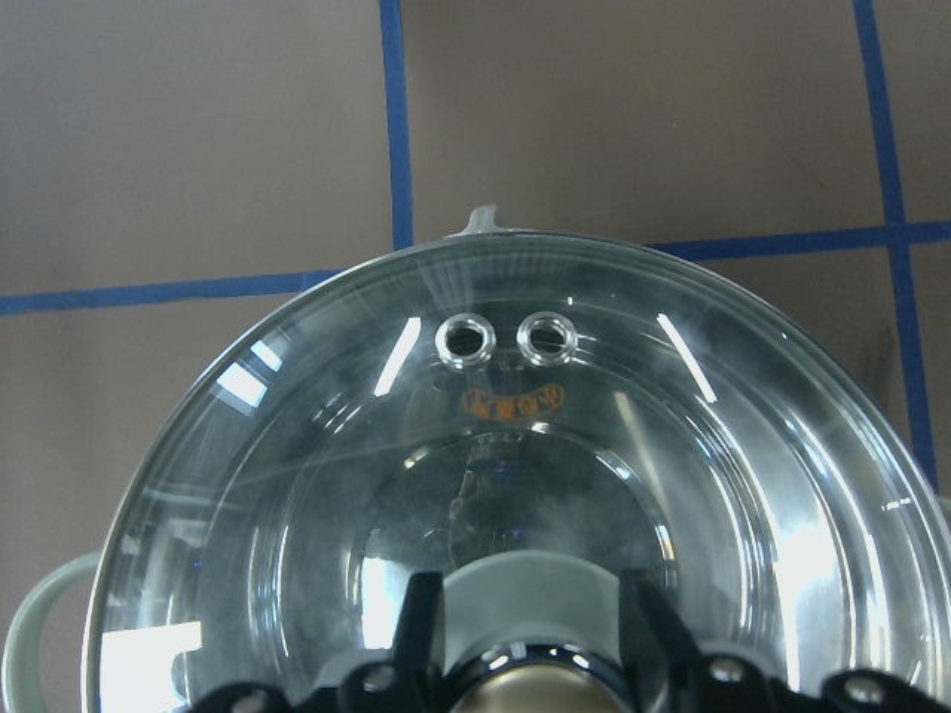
Query: What side-to-side motion aligns the claw with the lid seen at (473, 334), in meters?
Result: left 0.014 m
Query: What is the projected distance from the fingertips to the lid along the approach direction, in meters?
Result: roughly 0.072 m
Query: Determine the vertical component, in the gripper camera image, of the lid's offset from the gripper's pointing line. (Unit: meters)
Result: up 0.060 m
